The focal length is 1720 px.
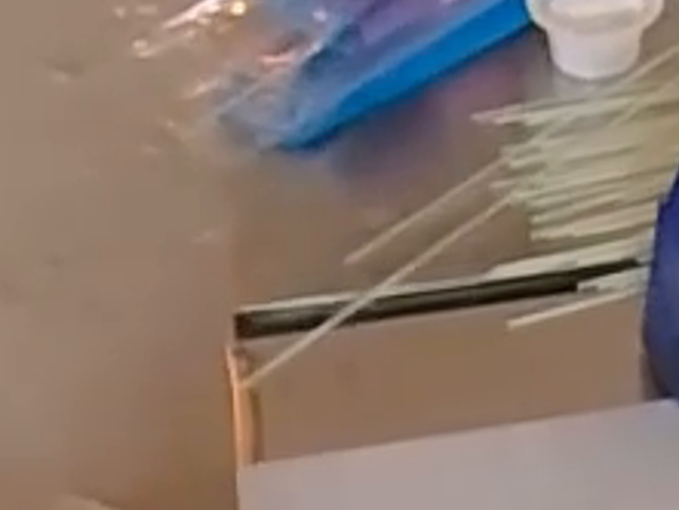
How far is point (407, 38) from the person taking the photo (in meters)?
0.683

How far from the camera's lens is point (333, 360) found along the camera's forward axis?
599 mm

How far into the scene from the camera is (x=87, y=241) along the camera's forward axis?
4.319ft

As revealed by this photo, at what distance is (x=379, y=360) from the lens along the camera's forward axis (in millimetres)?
599

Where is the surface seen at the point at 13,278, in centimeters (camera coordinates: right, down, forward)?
(-24.6, 1.7, 134.2)

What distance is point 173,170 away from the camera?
1.268m

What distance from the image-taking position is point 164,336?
1.328 m

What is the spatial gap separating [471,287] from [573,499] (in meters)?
0.103

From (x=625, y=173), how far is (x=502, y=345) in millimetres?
96

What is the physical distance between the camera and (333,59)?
26.85 inches

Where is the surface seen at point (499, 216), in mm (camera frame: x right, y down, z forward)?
(59, -14, 637)

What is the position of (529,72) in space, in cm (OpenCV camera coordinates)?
(7.8, -7.5, 70.1)

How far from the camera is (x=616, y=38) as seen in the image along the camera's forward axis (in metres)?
0.685

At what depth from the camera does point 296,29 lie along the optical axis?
2.066 ft
